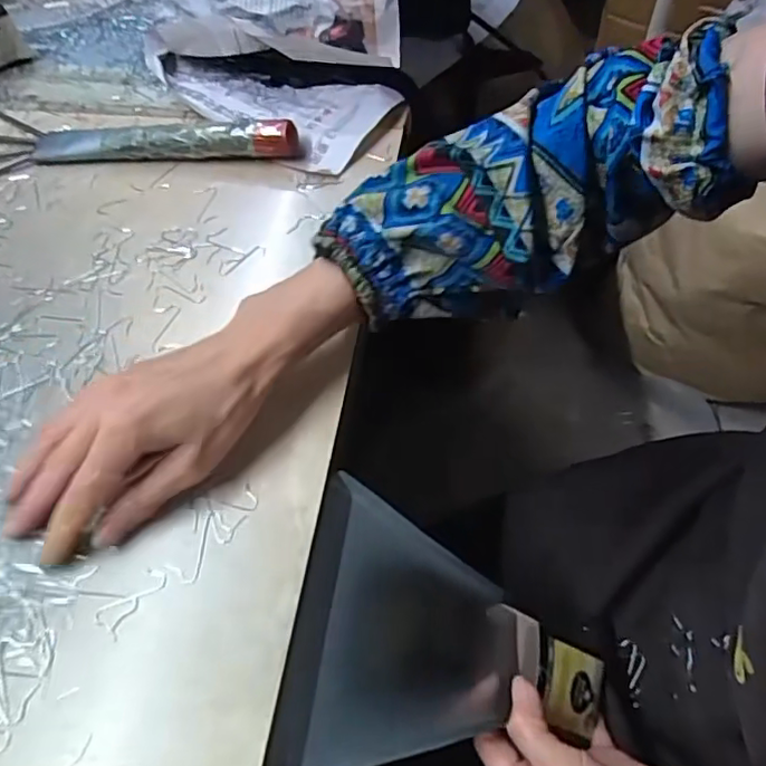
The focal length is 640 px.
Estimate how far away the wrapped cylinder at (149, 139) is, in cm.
50.1
